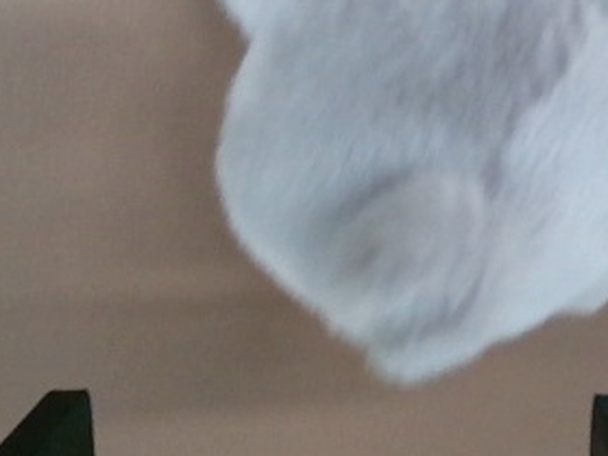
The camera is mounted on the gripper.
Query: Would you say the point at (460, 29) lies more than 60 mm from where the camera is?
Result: Yes.
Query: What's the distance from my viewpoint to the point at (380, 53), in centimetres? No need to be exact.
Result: 16 cm.
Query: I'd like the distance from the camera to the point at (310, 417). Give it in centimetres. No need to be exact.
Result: 25 cm.
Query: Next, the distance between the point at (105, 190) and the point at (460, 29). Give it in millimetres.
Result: 111 mm.
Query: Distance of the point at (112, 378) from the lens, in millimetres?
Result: 244 mm.
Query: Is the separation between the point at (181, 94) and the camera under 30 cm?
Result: Yes.
